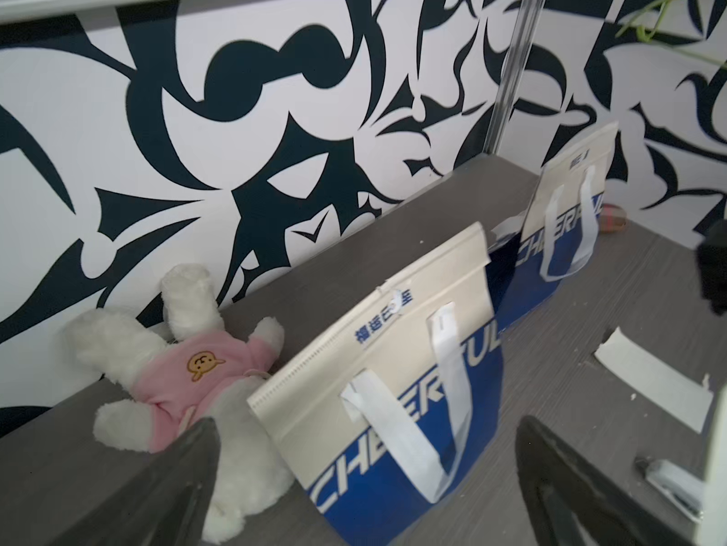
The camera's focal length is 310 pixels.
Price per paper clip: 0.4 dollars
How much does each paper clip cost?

Each paper clip costs 0.4 dollars.

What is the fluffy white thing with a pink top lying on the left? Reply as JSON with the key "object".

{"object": "stuffed toy"}

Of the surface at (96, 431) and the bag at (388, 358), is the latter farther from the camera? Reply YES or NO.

NO

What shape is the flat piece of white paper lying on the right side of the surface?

It is a long, narrow strip, roughly rectangular.

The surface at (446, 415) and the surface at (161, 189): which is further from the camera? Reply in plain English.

The surface at (161, 189), I'd say.

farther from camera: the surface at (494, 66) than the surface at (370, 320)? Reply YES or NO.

YES

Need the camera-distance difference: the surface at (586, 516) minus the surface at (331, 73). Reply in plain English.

-0.386 metres, approximately.

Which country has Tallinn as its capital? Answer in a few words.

Estonia

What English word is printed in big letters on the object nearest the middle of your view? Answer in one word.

Cheerful

